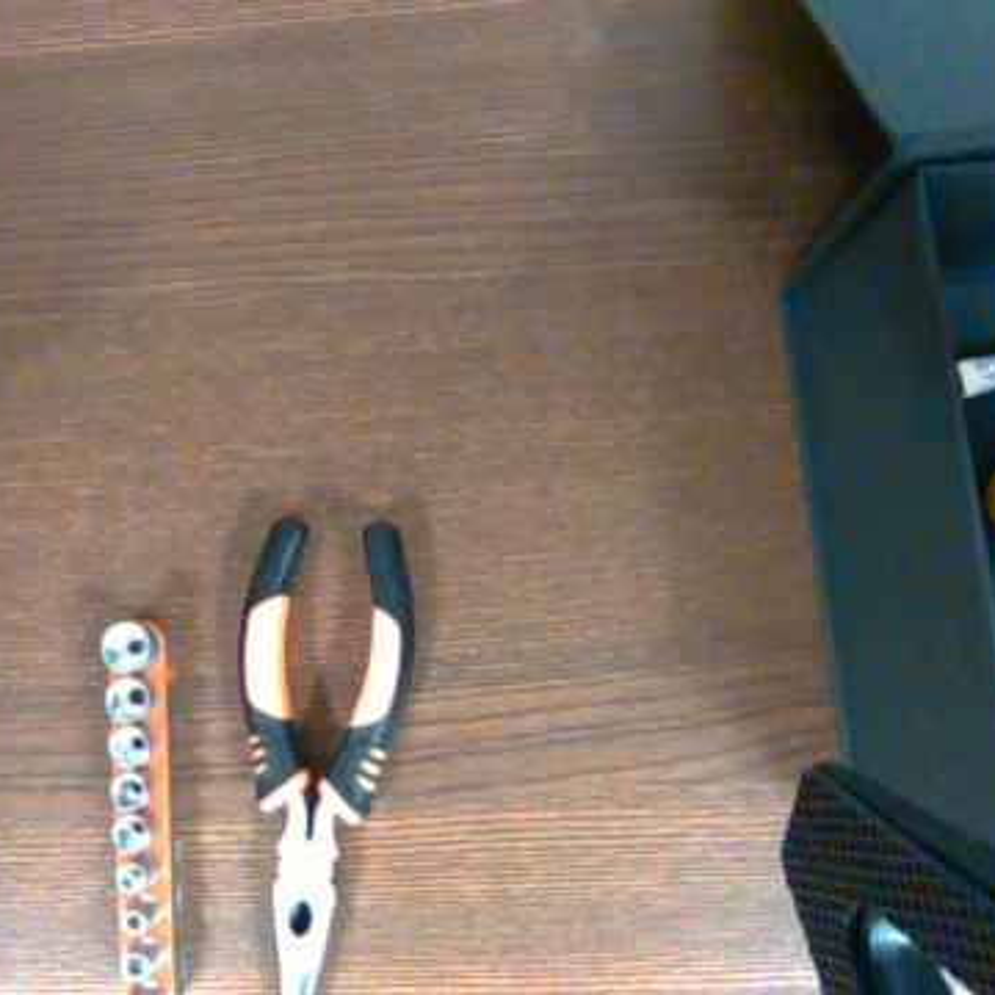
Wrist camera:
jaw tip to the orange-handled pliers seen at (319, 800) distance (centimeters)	19
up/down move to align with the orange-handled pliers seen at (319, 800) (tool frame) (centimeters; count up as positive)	-13
